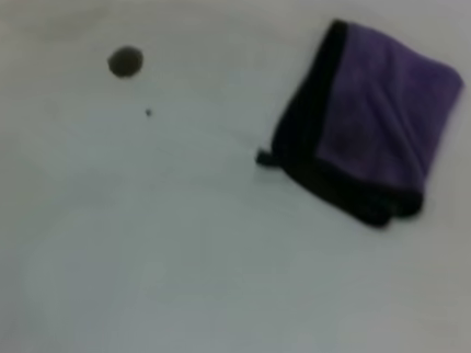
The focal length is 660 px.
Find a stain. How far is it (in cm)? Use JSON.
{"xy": [126, 63], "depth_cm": 51.2}
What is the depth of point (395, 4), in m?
0.51
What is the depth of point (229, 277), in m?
0.46
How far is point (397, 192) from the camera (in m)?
0.46
